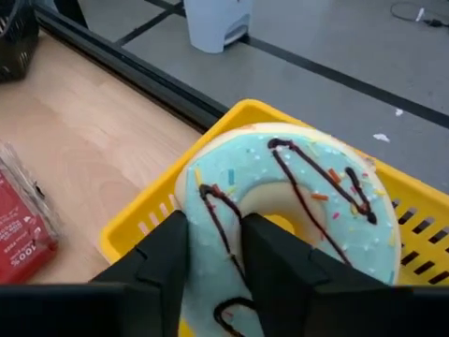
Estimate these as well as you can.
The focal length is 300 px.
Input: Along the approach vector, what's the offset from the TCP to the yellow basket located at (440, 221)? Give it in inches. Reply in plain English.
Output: 0.6 inches ahead.
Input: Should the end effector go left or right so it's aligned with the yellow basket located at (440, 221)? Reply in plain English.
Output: Right.
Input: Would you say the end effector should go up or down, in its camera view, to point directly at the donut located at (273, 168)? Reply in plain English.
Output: Needs to go up.
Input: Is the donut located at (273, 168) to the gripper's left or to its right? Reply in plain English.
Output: For the donut located at (273, 168), it's right.
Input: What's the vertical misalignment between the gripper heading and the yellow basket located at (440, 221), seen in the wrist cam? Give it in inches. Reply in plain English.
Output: That's 0.4 inches down, gripper frame.
